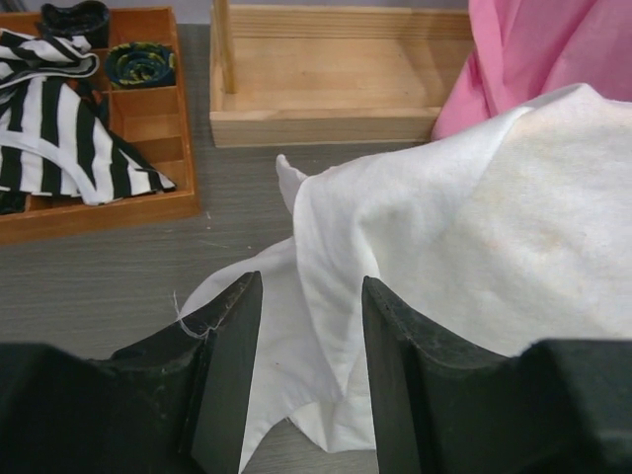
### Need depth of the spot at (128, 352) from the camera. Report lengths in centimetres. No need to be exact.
The spot at (128, 352) sits about 8 centimetres away.

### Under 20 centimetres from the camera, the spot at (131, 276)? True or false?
False

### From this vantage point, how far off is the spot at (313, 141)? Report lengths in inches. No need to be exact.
Roughly 21 inches.

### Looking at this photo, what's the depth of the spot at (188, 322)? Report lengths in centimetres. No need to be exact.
The camera is 10 centimetres from the spot at (188, 322).

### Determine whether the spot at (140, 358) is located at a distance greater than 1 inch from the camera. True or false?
True

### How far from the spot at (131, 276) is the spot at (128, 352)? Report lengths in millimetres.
My estimate is 396 millimetres.

